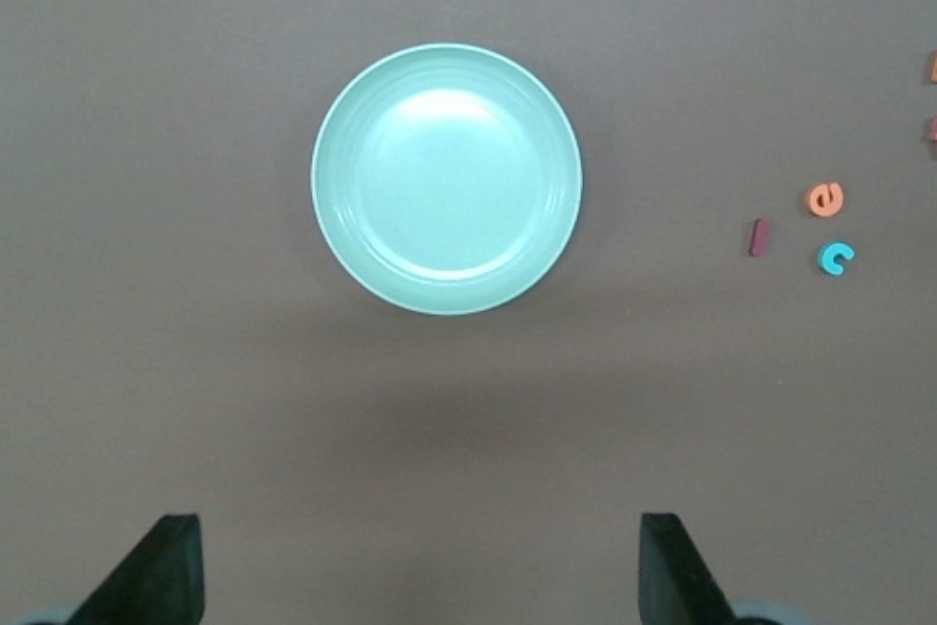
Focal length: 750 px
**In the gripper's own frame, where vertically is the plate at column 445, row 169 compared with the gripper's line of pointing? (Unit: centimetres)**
up by 8.8cm

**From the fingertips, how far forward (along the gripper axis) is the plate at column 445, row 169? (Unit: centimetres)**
approximately 40.1cm

